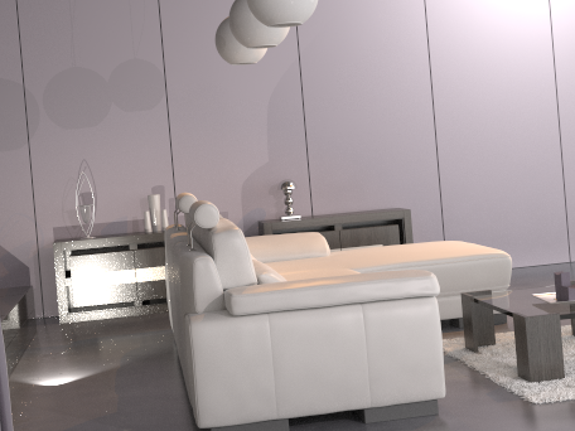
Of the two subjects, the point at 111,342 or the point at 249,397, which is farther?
the point at 111,342

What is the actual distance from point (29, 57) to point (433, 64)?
2.98m

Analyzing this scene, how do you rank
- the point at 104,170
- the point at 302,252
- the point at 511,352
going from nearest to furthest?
the point at 511,352 < the point at 302,252 < the point at 104,170

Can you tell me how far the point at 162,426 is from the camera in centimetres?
443

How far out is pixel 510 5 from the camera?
27.9ft

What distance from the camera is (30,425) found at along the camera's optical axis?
4.67 meters

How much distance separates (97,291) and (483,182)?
301 cm

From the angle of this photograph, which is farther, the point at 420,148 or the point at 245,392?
the point at 420,148

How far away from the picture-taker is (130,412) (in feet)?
15.5

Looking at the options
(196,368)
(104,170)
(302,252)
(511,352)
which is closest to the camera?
(196,368)

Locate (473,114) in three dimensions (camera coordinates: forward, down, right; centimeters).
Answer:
(849, -78, 143)

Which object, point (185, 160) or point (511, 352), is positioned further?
point (185, 160)

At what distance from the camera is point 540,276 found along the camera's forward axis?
7964 millimetres

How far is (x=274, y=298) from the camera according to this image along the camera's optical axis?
407 cm

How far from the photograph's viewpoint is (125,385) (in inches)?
211

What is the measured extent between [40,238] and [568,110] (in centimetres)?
410

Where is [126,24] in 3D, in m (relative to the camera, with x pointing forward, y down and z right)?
(8.12, -1.39, -1.16)

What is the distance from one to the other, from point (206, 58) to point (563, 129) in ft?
9.24

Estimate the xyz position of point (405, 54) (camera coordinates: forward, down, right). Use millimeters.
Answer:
(8404, -1221, 896)

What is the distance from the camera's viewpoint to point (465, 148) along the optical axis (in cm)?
850

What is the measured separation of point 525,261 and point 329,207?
5.24 feet

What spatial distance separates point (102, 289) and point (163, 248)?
0.49 meters

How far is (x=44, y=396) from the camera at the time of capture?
5257mm
